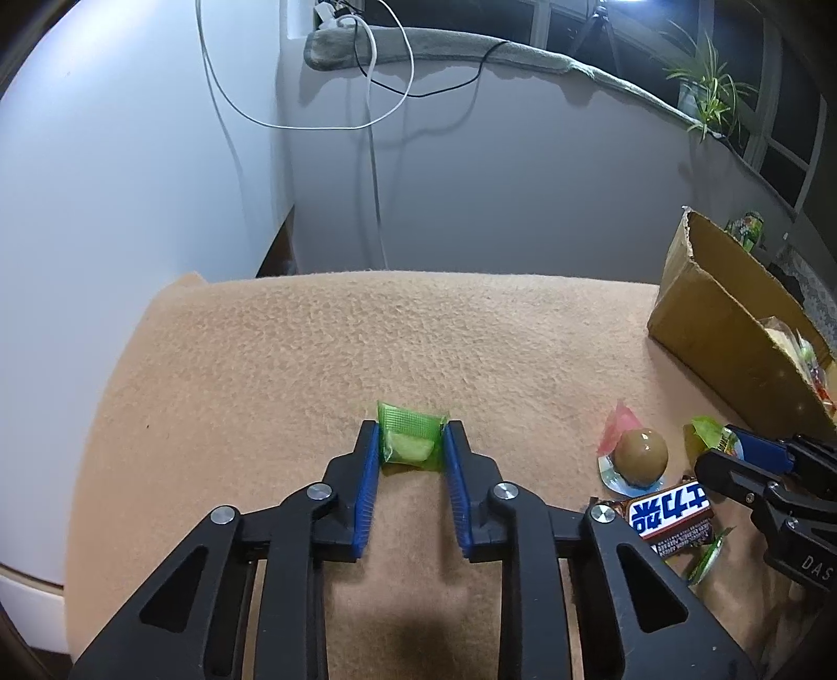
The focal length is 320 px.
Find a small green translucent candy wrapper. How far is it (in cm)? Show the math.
Pixel: (409, 438)
Edges: (405, 465), (413, 411)
Size in the image = sqrt((413 - 405)^2 + (465 - 411)^2) = 55 px
Actual size ≈ 2.1 cm
Depth = focal length * actual size / size in the image = 320 * 2.1 / 55 = 12.2 cm
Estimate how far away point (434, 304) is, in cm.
17.1
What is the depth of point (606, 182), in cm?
49.6
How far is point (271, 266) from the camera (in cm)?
57.3
